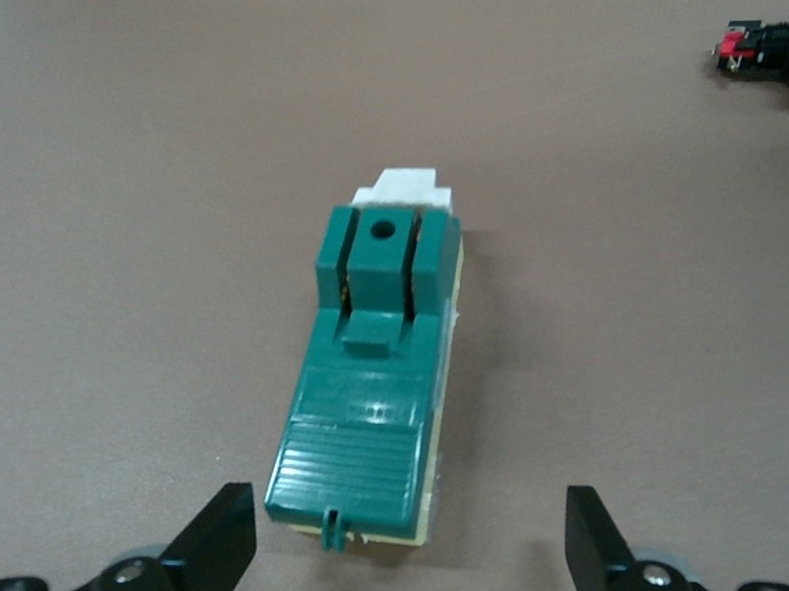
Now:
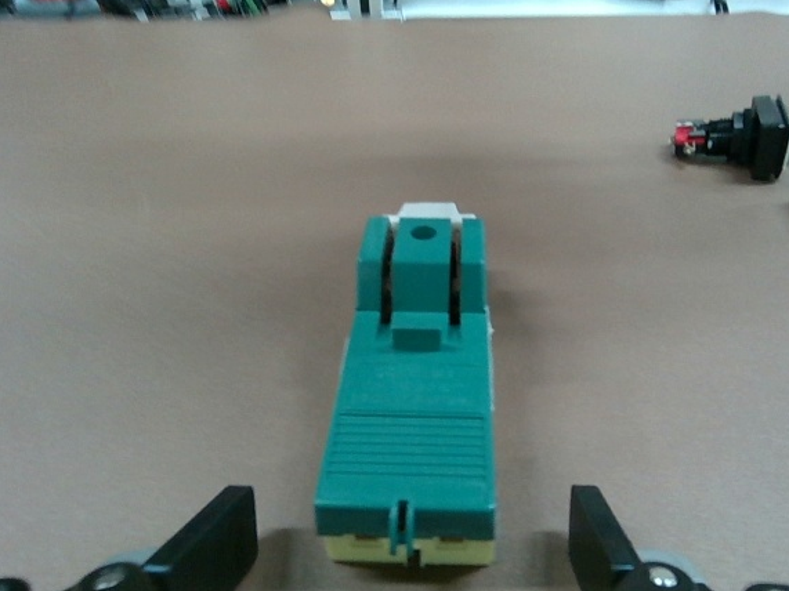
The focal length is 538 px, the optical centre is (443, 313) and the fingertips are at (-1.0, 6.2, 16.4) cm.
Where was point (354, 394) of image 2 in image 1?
[306, 401]
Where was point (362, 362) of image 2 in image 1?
[317, 367]
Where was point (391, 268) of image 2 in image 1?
[347, 272]
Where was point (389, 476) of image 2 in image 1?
[325, 485]
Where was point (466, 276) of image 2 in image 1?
[418, 283]
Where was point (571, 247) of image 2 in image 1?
[568, 201]
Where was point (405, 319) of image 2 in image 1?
[362, 320]
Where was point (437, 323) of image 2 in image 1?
[389, 326]
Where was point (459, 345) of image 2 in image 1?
[407, 352]
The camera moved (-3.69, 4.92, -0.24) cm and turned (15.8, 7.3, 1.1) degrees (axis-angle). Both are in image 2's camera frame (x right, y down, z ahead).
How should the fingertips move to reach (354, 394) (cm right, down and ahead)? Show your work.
Match in image 1: (306, 401)
Lens distortion: small
With the camera's turn undone = (306, 401) rotated by (-15.8, -7.3, -1.1) degrees = (216, 577)
Shift in y = 577 - 394 = 183 px
Pixels from centre = 577 - 313 = 264 px
Depth = (focal length × move down - pixels from centre × move ahead) / shift = (538 × 4.92 - 264 × (-0.24)) / 183 = (2646.96 - (-63.36)) / 183 = 2710.32 / 183 = 14.8 cm
Right of the camera = (x - centre x) × depth / focal length = (354 - 443) × 14.8 / 538 = -2.4 cm
Down from the camera = (y - centre y) × depth / focal length = (394 - 313) × 14.8 / 538 = 2.2 cm
From the fingertips = (right, down, depth) - fingertips = (-2.4, 2.2, 14.8) - (-1.0, 6.2, 16.4) = (-1.4, -4.0, -1.6) cm
Between the fingers? no
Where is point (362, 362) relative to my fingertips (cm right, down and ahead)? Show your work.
Match in image 1: (317, 367)
Lens distortion: small
With the camera's turn undone = (317, 367) rotated by (-15.8, -7.3, -1.1) degrees = (232, 535)
Shift in y = 535 - 362 = 173 px
Pixels from centre = 535 - 313 = 222 px
Depth = (focal length × move down - pixels from centre × move ahead) / shift = (538 × 4.92 - 222 × (-0.24)) / 173 = (2646.96 - (-53.28)) / 173 = 2700.24 / 173 = 15.6 cm
Right of the camera = (x - centre x) × depth / focal length = (362 - 443) × 15.6 / 538 = -2.3 cm
Down from the camera = (y - centre y) × depth / focal length = (362 - 313) × 15.6 / 538 = 1.4 cm
From the fingertips = (right, down, depth) - fingertips = (-2.3, 1.4, 15.6) - (-1.0, 6.2, 16.4) = (-1.3, -4.8, -0.8) cm
Between the fingers? no
